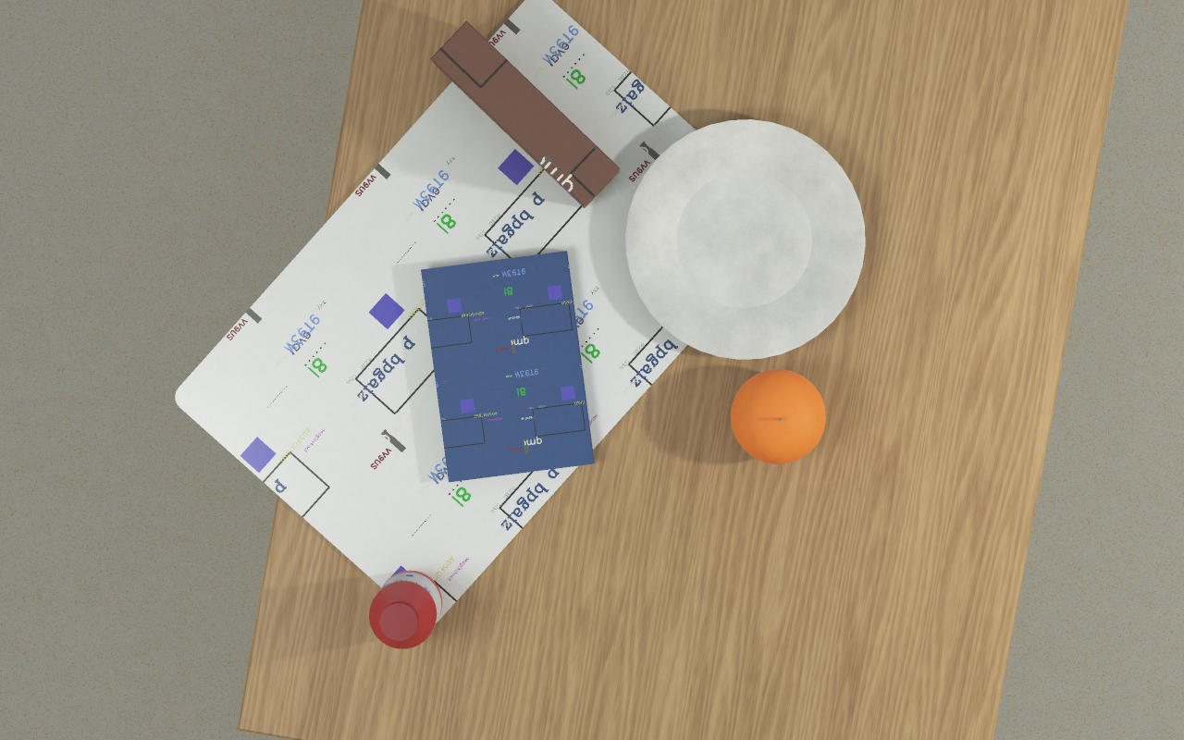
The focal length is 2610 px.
How far away from the viewer does the plate at (745,239) sit?
Answer: 2.18 m.
How far does the bottle at (405,610) lie from the point of view of this shot?
Answer: 2.07 m.
Where along the depth axis is the book at (508,366), counting from the camera?
Answer: 2.17 m.
